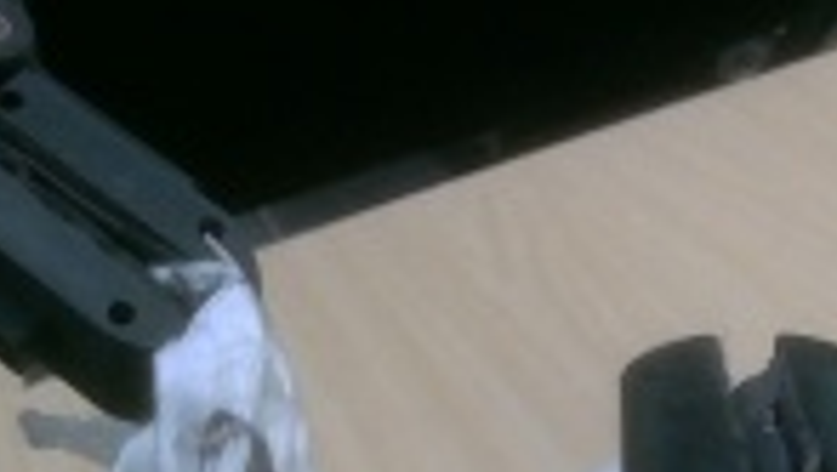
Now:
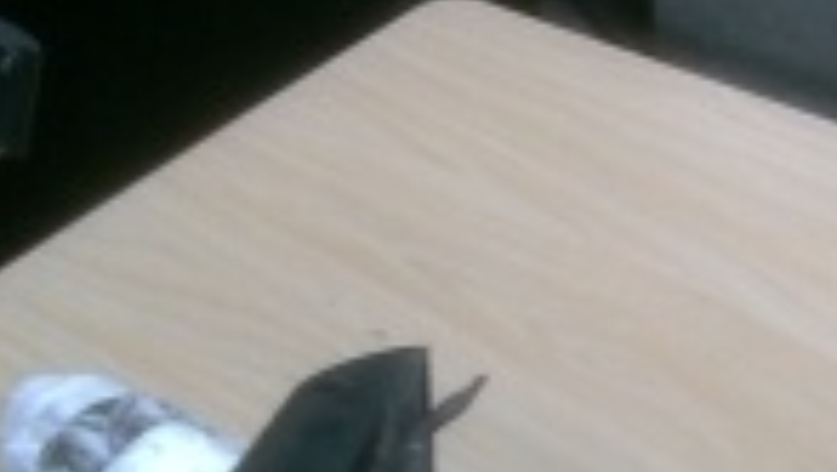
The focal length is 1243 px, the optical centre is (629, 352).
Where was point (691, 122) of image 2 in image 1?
out of view
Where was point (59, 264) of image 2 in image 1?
[636, 147]
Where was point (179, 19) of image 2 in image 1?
out of view
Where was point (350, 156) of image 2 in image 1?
out of view
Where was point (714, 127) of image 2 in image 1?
out of view
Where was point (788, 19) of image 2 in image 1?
out of view
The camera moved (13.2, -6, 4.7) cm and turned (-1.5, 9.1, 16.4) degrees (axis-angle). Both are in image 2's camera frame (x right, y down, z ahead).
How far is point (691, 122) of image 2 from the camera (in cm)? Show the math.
In image 1: out of view, so can't triangulate
Depth: about 56.1 cm
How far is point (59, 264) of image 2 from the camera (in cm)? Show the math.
In image 1: (636, 147)
Lens distortion: small
Without the rotation = (636, 147) rotated by (1.5, -9.1, -16.4) degrees = (375, 145)
Shift in x = 375 - 59 = 316 px
Pixels from centre = 375 - 629 = -254 px
Depth = (focal length * move right - pixels from centre * move ahead) / shift = (1243 * 13.2 - (-254) * 4.7) / 316 = (16407.6 - (-1193.8)) / 316 = 17601.4 / 316 = 55.7 cm
